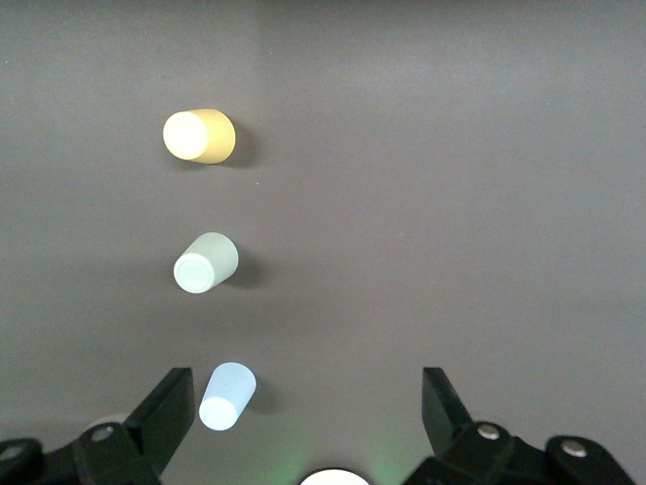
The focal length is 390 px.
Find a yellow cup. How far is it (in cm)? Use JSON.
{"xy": [198, 135], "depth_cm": 47.1}
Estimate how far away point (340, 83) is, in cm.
52.4
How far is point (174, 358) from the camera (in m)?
0.648
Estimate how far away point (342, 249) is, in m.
0.585
